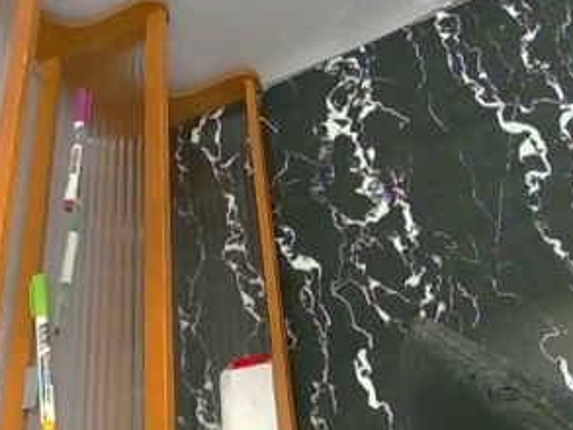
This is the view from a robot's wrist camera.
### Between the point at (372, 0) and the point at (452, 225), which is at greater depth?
point at (372, 0)

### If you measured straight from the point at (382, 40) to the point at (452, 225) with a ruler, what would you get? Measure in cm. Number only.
24.1

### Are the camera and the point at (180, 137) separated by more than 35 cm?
Yes.

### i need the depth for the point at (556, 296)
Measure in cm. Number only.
61.7

